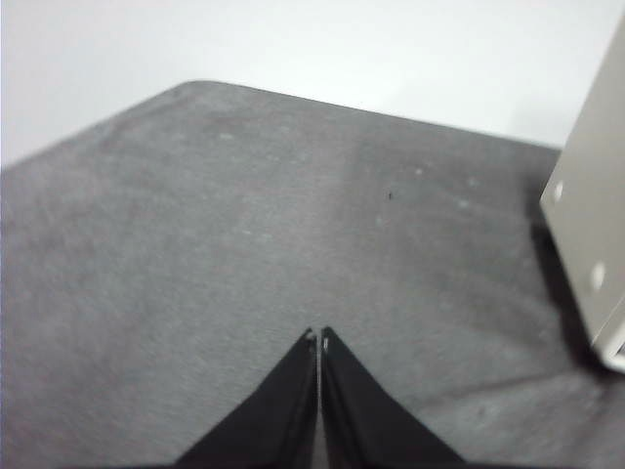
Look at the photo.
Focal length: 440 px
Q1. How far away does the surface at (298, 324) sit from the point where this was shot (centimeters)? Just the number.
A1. 29.0

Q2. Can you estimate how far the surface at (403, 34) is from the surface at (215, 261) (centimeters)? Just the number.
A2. 46.7

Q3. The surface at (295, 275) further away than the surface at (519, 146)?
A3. Nope

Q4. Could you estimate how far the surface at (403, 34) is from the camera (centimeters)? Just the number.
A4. 62.9

